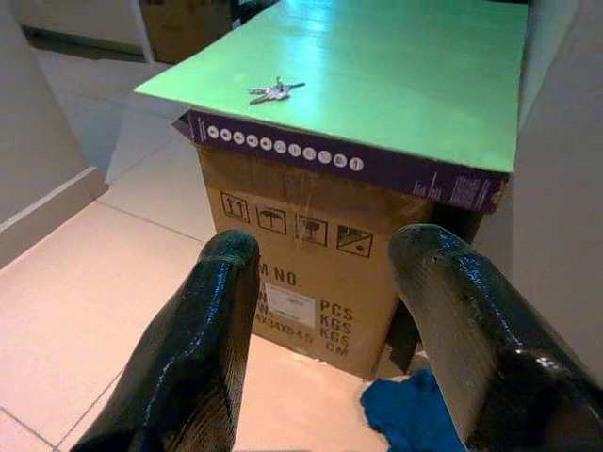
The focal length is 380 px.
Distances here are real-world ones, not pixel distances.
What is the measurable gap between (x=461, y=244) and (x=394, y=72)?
48.0 centimetres

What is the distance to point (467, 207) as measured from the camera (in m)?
0.384

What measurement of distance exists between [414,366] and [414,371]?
0.021 metres

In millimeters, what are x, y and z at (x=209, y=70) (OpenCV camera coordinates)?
(-124, -210, 515)

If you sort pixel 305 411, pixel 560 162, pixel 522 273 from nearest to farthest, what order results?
pixel 560 162
pixel 522 273
pixel 305 411

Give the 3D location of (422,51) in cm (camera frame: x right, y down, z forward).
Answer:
(18.0, -25.6, 55.9)

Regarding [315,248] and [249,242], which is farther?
[315,248]

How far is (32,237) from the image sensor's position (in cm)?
108.3

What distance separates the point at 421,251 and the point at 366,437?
742mm

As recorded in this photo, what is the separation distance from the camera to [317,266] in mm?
572

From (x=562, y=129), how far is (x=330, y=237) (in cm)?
28.4

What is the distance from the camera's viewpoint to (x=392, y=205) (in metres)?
0.434

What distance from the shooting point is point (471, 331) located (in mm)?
66

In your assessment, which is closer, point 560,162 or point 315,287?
point 560,162

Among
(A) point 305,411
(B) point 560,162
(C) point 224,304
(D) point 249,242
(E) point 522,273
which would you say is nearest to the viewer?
(C) point 224,304

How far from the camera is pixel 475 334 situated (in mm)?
65

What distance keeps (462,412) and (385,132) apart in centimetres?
35.5

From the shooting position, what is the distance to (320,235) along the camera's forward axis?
52.0cm

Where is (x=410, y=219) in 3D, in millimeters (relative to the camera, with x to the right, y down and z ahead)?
(126, -5, 439)

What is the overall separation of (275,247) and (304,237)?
0.215 ft

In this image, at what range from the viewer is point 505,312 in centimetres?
6.3

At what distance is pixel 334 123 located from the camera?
0.409 meters

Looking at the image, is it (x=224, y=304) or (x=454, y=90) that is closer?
(x=224, y=304)
